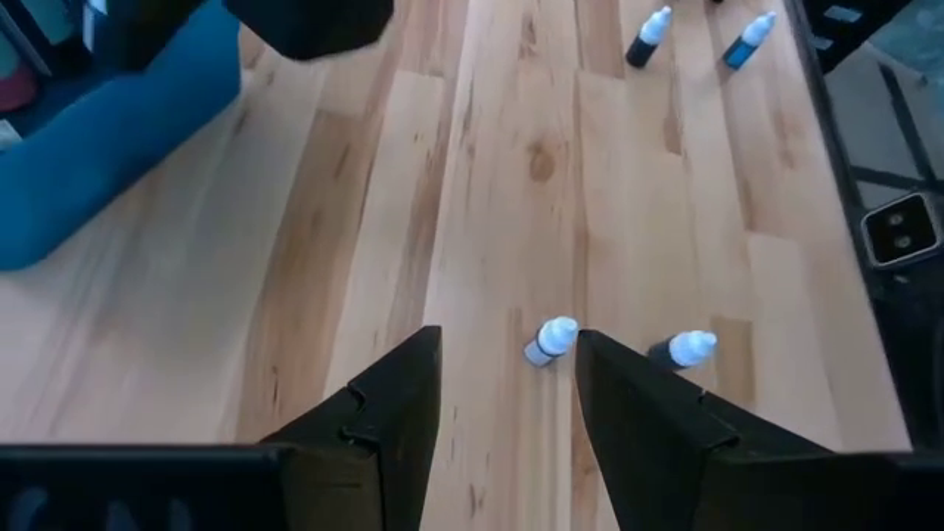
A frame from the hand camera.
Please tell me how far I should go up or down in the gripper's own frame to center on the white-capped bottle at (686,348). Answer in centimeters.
7.2 down
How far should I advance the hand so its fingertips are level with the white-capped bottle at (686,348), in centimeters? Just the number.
13.2
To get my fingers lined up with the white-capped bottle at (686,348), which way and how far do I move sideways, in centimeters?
10.3 to the right
